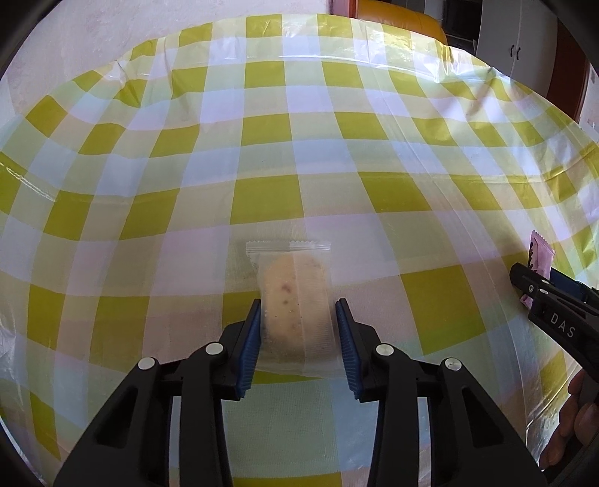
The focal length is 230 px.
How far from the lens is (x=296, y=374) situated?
0.11 metres

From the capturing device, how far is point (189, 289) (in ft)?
0.45

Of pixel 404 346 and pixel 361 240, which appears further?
pixel 361 240

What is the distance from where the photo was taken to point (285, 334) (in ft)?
0.32

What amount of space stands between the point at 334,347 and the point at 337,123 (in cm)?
24.6

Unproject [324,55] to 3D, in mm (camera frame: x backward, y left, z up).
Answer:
(-258, -37, 295)

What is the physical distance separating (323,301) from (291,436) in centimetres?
7.4

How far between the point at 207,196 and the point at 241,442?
183 millimetres

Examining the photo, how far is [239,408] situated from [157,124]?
12.75 inches

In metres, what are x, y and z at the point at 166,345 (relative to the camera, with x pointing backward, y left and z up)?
(-0.114, 0.081, -0.058)

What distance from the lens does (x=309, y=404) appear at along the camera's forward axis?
0.10 metres

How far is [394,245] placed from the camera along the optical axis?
156 millimetres

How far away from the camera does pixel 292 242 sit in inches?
6.12

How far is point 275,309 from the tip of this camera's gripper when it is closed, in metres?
0.03

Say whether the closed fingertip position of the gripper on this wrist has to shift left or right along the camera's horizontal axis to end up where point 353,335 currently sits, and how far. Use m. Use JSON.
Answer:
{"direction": "right", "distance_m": 0.021}

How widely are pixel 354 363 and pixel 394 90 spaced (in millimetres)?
365

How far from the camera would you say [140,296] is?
132 millimetres

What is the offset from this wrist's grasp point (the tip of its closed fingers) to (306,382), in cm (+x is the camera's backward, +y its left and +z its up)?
(2.6, -0.4, -3.4)

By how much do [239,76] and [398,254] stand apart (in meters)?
0.30

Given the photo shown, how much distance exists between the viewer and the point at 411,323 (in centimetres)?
12.2

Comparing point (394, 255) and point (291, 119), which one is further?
point (291, 119)

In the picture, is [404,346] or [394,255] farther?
[394,255]

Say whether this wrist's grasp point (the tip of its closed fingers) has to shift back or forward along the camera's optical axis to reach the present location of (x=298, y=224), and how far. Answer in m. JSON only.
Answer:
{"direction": "forward", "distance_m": 0.036}

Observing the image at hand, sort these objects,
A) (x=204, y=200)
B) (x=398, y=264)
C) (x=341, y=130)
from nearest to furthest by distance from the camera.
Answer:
(x=398, y=264) < (x=204, y=200) < (x=341, y=130)

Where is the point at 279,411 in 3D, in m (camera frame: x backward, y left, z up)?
(-0.096, 0.010, -0.082)

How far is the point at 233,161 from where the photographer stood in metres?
0.21

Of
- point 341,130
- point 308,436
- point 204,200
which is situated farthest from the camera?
point 341,130
